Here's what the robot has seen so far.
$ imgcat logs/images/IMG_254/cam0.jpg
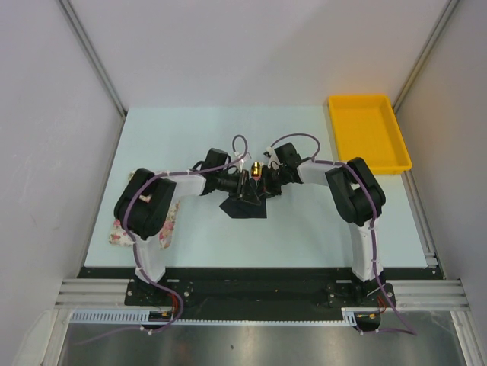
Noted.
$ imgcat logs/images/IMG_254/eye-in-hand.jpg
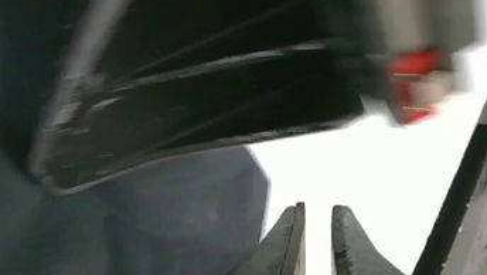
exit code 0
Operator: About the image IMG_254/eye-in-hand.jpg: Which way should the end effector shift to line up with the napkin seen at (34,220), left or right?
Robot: Left
